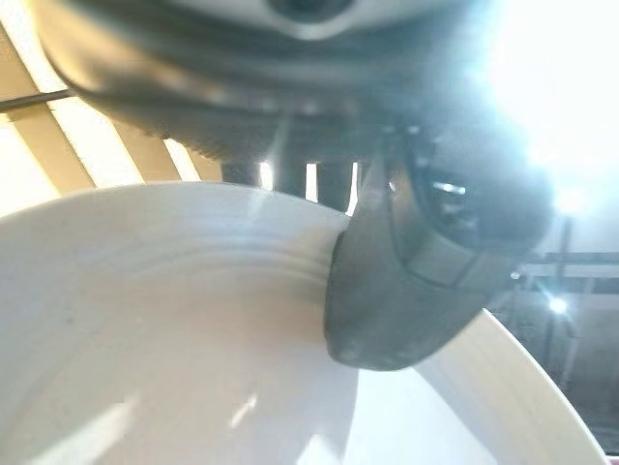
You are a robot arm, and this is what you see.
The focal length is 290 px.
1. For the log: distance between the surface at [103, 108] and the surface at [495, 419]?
About 12.1 centimetres.
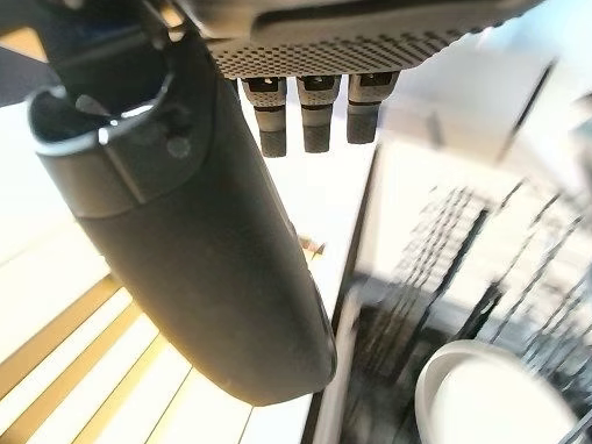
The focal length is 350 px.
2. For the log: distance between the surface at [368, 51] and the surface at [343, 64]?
About 0.9 centimetres.
